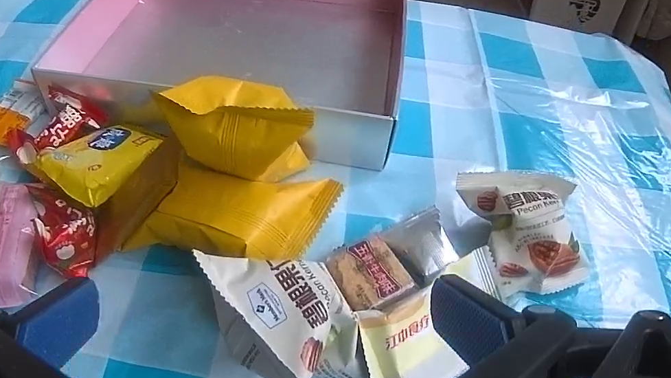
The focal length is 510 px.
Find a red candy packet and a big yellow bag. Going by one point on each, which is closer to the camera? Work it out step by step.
Red candy packet: at (64, 226), depth: about 26.5 cm
Big yellow bag: at (235, 126), depth: about 22.7 cm
Depths: 22.7 < 26.5
Answer: big yellow bag
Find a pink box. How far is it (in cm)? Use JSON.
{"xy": [312, 27], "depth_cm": 42.8}
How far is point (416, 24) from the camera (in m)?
0.437
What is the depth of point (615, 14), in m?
0.938
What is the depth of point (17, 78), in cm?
39.6
